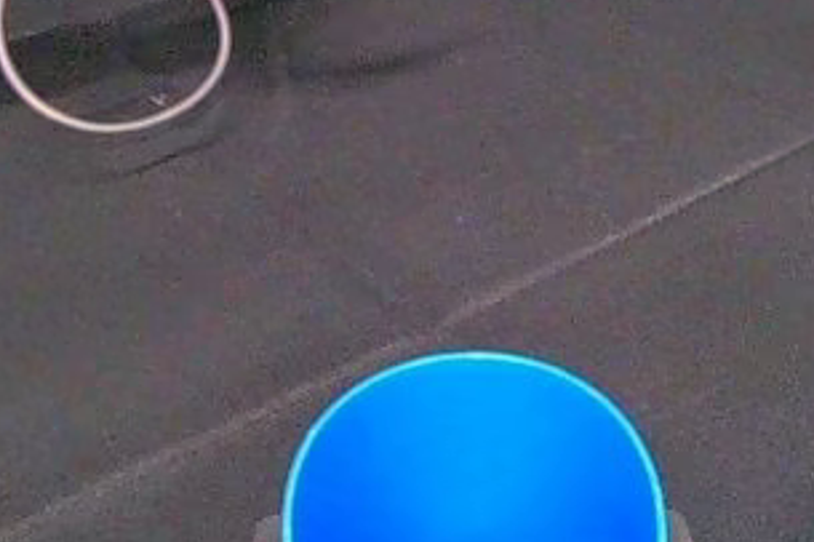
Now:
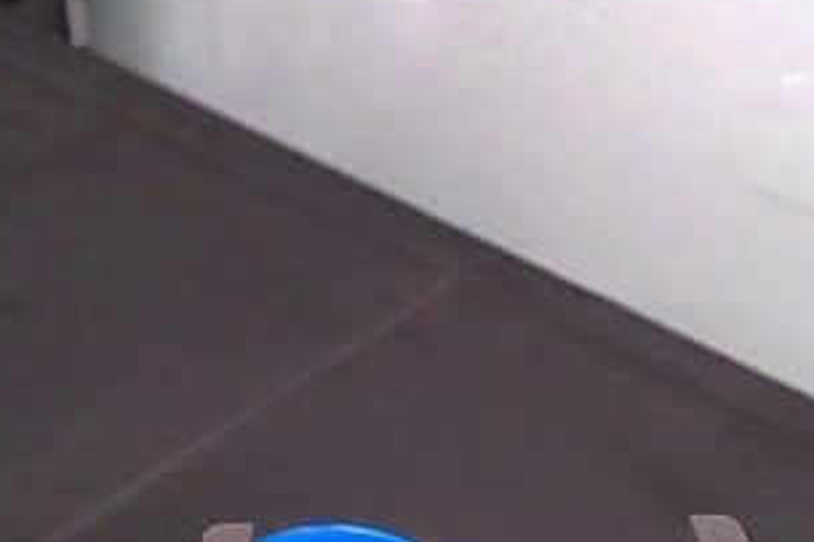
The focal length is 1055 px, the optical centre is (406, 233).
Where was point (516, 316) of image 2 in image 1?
out of view
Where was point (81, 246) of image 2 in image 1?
out of view
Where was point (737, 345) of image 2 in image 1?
out of view
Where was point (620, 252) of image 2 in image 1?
out of view
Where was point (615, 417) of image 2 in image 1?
out of view
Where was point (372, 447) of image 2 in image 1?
out of view
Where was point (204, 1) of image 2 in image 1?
out of view
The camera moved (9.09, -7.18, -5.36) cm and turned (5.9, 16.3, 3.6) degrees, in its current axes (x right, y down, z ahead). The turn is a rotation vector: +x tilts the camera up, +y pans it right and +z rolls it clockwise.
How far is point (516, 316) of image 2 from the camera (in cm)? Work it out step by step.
Match in image 1: out of view, so can't triangulate
Estimated depth ≈ 53.2 cm
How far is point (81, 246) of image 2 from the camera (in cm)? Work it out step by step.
Match in image 1: out of view, so can't triangulate
Estimated depth ≈ 56.7 cm
